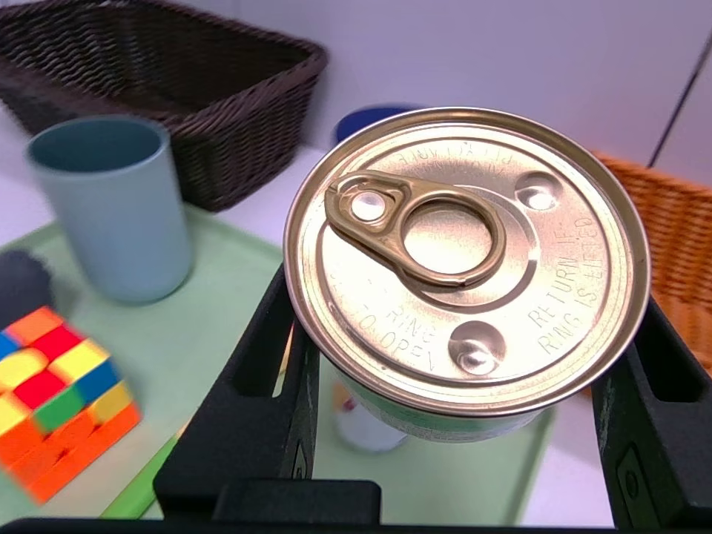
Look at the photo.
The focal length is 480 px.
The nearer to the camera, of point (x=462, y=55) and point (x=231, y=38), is point (x=462, y=55).
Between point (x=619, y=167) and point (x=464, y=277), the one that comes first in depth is point (x=464, y=277).
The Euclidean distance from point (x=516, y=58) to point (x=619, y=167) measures 12 centimetres.
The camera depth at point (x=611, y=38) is 32 centimetres.
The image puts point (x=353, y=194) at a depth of 11 centimetres.
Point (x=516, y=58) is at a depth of 36 centimetres.
